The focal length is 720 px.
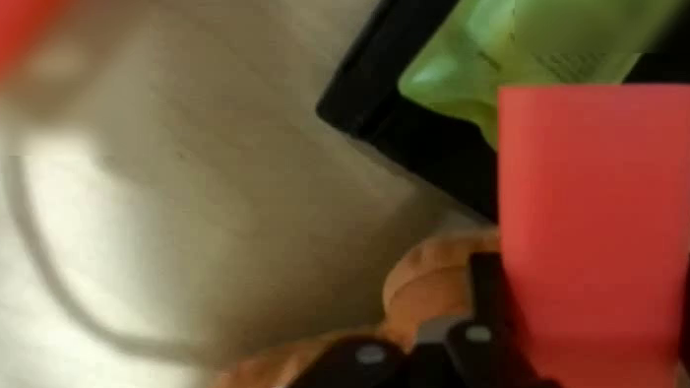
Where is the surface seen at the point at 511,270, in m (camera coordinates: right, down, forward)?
(0.035, 0.016, 0.150)

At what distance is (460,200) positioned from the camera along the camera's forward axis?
0.703 ft

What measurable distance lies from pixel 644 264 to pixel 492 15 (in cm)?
7.6

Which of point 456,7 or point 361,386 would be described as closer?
point 361,386

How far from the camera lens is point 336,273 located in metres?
0.243

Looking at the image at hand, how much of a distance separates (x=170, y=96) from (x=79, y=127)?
0.087ft

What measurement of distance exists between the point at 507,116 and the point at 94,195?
0.132 meters

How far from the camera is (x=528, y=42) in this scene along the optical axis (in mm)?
184

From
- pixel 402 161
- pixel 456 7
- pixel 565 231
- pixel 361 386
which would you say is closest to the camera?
pixel 361 386

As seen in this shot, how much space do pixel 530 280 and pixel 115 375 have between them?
16.1 centimetres

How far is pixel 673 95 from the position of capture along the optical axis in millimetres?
135

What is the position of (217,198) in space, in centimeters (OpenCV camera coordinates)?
(-3.8, 0.2, 22.8)

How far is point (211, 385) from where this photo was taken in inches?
9.28

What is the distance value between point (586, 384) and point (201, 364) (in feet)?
0.475

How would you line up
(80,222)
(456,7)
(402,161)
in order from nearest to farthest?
(456,7), (402,161), (80,222)

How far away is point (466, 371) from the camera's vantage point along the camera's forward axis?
112mm

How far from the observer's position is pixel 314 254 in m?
0.239

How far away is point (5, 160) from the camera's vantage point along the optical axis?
0.715 ft

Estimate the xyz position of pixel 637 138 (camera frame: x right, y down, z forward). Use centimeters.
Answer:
(5.8, -1.1, 13.8)

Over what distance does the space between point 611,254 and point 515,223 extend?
0.021 m

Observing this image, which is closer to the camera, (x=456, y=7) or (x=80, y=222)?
(x=456, y=7)

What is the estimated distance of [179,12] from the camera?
0.203 metres

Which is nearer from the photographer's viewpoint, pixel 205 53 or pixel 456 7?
pixel 456 7
